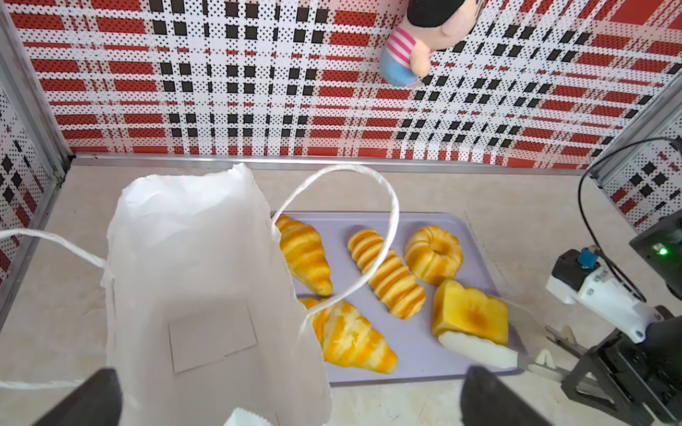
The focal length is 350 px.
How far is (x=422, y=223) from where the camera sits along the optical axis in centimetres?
68.8

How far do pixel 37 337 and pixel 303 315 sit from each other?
41.6 cm

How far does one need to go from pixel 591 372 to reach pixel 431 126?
0.502m

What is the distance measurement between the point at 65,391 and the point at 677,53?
111.6 cm

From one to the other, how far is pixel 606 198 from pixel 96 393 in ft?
3.261

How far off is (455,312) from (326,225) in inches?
9.28

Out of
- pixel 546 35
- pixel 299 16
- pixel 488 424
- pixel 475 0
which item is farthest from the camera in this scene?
pixel 546 35

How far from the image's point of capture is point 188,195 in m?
0.310

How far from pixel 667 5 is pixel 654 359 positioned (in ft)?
1.904

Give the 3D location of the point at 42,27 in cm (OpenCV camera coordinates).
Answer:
(-44.1, -25.7, 44.2)

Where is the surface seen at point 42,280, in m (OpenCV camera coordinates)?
(-0.433, 0.093, 0.456)

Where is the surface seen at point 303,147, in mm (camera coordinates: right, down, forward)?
(-85, -136, 759)

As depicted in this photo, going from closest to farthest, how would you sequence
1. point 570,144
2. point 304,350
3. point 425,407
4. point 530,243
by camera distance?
point 304,350 < point 425,407 < point 530,243 < point 570,144

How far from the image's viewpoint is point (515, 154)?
892 mm

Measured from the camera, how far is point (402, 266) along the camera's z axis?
0.574 m

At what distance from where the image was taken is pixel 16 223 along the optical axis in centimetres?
50.8

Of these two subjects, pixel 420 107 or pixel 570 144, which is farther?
pixel 570 144

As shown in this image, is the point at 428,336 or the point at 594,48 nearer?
the point at 428,336

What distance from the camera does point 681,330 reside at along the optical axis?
1.212 ft

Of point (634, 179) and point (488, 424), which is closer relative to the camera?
point (488, 424)

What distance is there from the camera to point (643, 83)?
0.773 m

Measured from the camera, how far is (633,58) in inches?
28.55

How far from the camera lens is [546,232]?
0.749m
